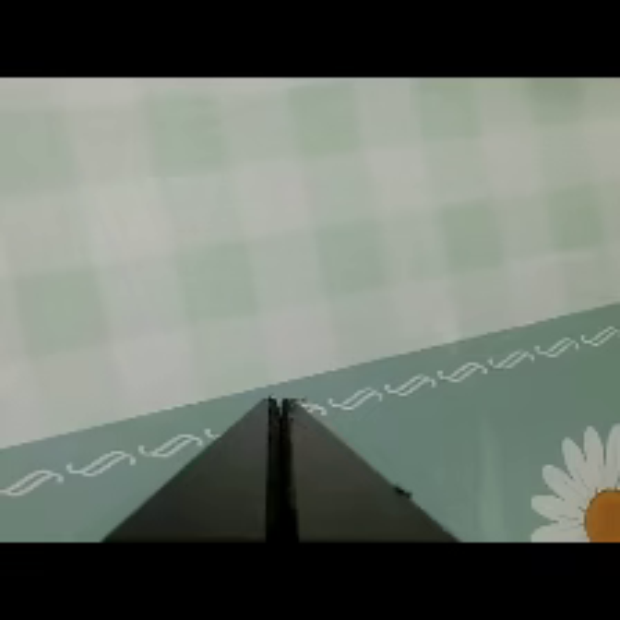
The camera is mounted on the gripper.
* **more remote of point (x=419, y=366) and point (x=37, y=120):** Point (x=419, y=366)
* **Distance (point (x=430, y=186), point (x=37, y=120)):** 21.6 centimetres
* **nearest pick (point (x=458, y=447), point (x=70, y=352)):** Point (x=70, y=352)
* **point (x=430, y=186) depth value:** 38.9 centimetres
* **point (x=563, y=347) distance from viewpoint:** 41.2 centimetres
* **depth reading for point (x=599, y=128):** 42.9 centimetres
